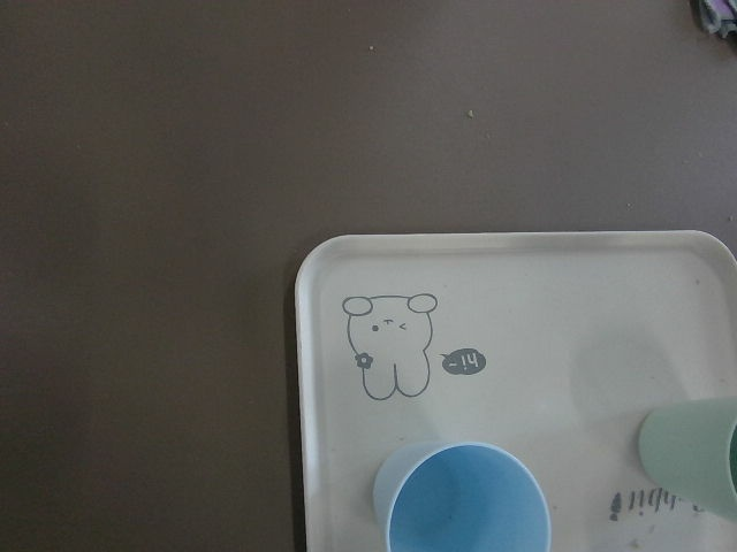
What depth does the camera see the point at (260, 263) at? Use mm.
That's 323 mm.
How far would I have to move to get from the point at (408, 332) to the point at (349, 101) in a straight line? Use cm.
15.6 cm
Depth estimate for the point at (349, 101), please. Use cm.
Depth: 35.3 cm.
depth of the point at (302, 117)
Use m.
Approximately 0.345 m.
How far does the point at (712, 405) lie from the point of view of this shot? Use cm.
I'd say 30.4 cm.
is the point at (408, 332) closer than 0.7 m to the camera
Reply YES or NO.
YES
